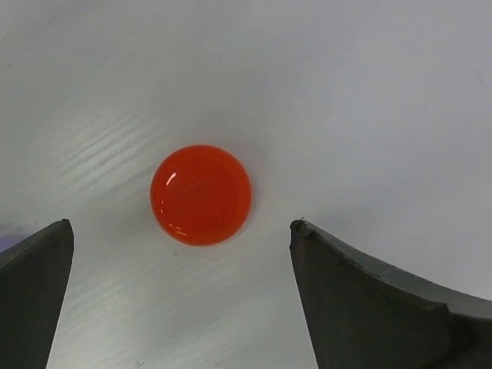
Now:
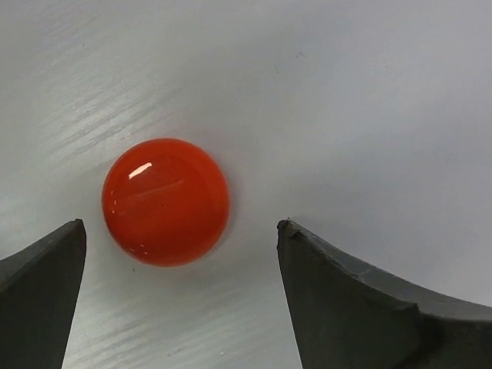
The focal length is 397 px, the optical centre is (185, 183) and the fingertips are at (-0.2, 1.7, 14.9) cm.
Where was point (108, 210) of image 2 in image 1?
[155, 203]
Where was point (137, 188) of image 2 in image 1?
[179, 184]
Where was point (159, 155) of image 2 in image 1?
[195, 157]
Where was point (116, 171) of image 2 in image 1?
[161, 172]
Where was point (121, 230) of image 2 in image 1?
[167, 219]
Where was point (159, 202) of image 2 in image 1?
[197, 194]
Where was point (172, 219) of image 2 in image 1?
[208, 207]
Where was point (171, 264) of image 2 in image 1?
[208, 243]
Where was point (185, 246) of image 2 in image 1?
[219, 228]
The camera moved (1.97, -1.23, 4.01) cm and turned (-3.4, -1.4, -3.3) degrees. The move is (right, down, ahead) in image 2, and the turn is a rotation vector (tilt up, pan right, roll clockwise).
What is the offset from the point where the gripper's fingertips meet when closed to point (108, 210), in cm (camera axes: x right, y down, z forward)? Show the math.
Match in image 1: (155, 203)
Lens distortion: small
With the camera's turn undone = (155, 203) rotated by (3.4, 1.4, 3.3) degrees = (164, 178)
Disparity in x = 164 - 108 = 56 px
Pixels from centre = 164 - 185 = -21 px
Depth = (focal length * move right - pixels from centre * move ahead) / disparity = (397 * 1.97 - (-21) * 4.01) / 56 = (782.09 - (-84.21)) / 56 = 866.3 / 56 = 15.5 cm
Right of the camera = (x - centre x) * depth / focal length = (108 - 185) * 15.5 / 397 = -3.0 cm
Down from the camera = (y - centre y) * depth / focal length = (210 - 183) * 15.5 / 397 = 1.1 cm
From the fingertips = (right, down, depth) - fingertips = (-3.0, 1.1, 15.5) - (-0.2, 1.7, 14.9) = (-2.8, -0.6, 0.6) cm
Between the fingers? maybe
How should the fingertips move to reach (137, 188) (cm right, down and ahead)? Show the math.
Match in image 1: (179, 184)
Lens distortion: small
With the camera's turn undone = (179, 184) rotated by (3.4, 1.4, 3.3) degrees = (189, 160)
Disparity in x = 189 - 137 = 52 px
Pixels from centre = 189 - 185 = 4 px
Depth = (focal length * move right - pixels from centre * move ahead) / disparity = (397 * 1.97 - 4 * 4.01) / 52 = (782.09 - 16.04) / 52 = 766.05 / 52 = 14.7 cm
Right of the camera = (x - centre x) * depth / focal length = (137 - 185) * 14.7 / 397 = -1.8 cm
Down from the camera = (y - centre y) * depth / focal length = (188 - 183) * 14.7 / 397 = 0.2 cm
From the fingertips = (right, down, depth) - fingertips = (-1.8, 0.2, 14.7) - (-0.2, 1.7, 14.9) = (-1.6, -1.5, -0.2) cm
Between the fingers? maybe
